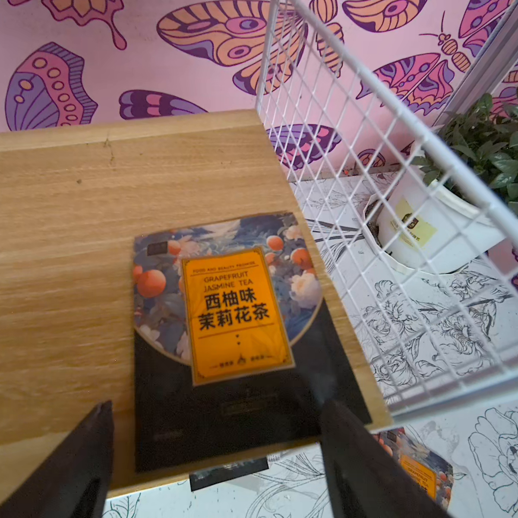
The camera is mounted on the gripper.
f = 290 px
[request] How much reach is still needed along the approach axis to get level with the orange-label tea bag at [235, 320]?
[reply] about 3.1 centimetres
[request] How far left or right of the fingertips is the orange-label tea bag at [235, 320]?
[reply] 0.6 centimetres to the right
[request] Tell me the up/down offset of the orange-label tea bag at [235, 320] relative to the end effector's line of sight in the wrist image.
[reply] 1.3 centimetres up
